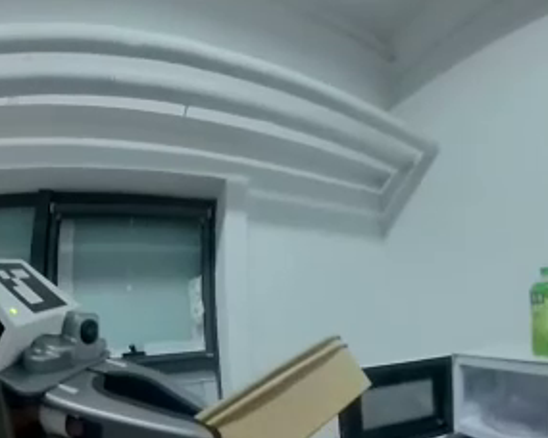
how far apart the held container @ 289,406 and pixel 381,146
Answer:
1.66 metres
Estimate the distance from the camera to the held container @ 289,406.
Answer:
0.17 metres
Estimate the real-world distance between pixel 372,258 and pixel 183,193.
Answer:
1.15 metres
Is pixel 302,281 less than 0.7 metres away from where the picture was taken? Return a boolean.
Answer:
false
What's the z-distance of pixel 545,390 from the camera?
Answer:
0.48 metres
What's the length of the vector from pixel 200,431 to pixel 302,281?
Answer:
1.43 metres
